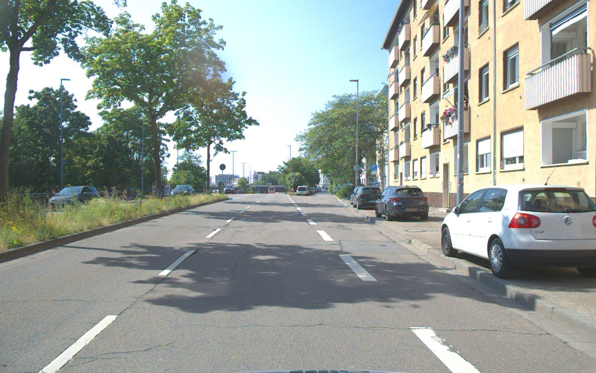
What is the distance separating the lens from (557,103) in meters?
14.9

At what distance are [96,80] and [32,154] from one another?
2033 cm

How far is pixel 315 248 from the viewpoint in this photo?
1227cm

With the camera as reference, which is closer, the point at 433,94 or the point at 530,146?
the point at 530,146

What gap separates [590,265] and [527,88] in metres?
8.98

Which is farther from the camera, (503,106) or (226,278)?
(503,106)

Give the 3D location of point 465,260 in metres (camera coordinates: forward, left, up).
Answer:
(9.96, -3.23, -1.45)

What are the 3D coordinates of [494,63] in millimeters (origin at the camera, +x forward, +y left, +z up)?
(19657, -7536, 4482)

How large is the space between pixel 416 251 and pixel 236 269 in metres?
5.18

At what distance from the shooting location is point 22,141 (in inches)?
1520

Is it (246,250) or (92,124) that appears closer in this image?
(246,250)

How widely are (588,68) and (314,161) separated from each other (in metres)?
51.0

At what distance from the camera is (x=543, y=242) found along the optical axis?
302 inches

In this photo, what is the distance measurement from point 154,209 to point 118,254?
456 inches

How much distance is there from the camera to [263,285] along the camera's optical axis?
25.1 feet

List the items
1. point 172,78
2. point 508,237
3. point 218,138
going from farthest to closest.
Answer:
1. point 218,138
2. point 172,78
3. point 508,237

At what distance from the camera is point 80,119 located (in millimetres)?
47882

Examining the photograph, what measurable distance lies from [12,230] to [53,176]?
40.8 m

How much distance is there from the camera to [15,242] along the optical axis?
10250 mm

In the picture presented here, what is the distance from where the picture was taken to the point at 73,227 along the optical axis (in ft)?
43.4

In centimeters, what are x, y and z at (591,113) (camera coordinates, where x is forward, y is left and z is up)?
(1322, -762, 175)

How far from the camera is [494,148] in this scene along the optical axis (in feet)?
64.4

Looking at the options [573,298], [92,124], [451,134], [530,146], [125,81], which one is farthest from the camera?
[92,124]
